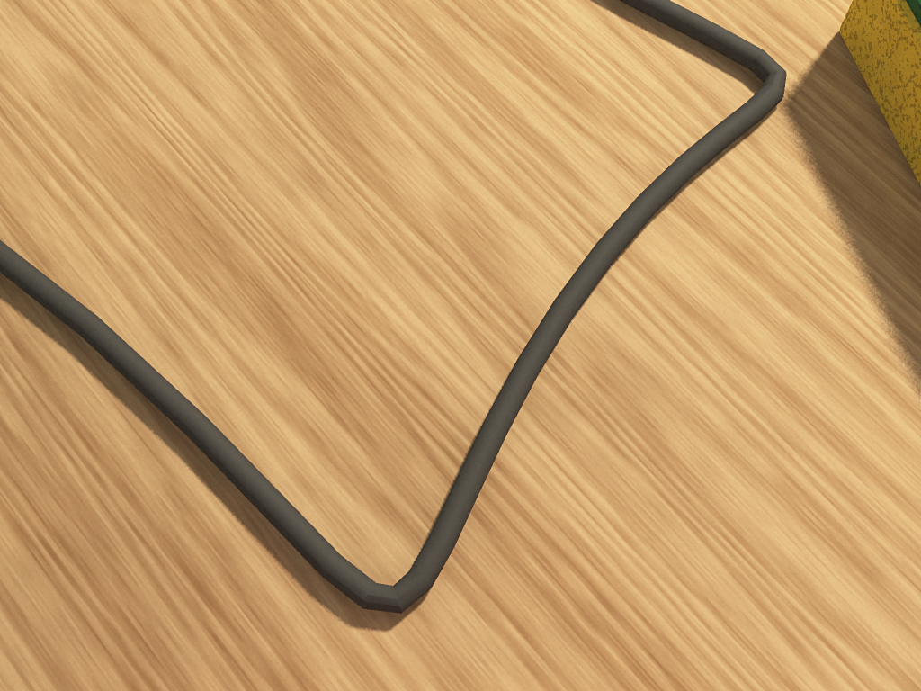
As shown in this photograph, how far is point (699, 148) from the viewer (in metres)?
0.297

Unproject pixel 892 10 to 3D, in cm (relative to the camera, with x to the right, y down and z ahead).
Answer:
(10.8, -8.4, 29.0)

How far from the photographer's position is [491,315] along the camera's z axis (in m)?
0.284

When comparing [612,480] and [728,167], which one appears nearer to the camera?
[612,480]

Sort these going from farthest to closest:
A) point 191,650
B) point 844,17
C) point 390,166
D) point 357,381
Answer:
point 844,17 → point 390,166 → point 357,381 → point 191,650

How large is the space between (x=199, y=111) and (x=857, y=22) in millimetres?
176

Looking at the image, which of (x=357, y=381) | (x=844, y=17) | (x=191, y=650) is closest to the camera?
(x=191, y=650)

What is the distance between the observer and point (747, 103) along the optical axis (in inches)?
11.97

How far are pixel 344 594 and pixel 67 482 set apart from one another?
0.229 feet

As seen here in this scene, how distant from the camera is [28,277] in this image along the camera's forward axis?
11.03 inches

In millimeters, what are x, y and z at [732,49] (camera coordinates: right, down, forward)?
(73, -79, 312)

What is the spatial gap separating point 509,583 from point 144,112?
0.513 feet

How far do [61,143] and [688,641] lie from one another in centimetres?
20.0

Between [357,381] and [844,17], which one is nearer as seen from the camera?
[357,381]

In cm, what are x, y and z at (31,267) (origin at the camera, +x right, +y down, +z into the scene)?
(-10.4, -1.9, 28.2)

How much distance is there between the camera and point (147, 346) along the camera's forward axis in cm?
28.0

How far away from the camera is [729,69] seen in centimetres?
31.5

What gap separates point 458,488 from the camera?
260 millimetres

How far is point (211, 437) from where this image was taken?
26.4 cm

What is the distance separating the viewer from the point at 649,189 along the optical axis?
293 millimetres

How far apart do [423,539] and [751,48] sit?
0.158m

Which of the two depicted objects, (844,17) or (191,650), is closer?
(191,650)

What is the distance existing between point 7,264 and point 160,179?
43 mm
